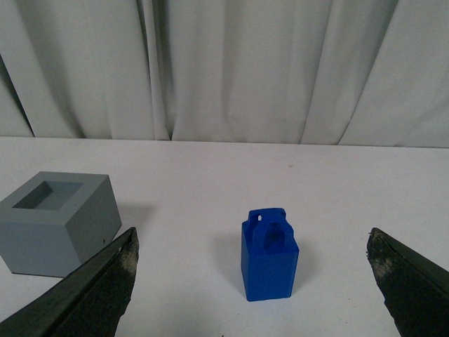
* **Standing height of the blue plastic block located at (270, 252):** 0.09 metres.
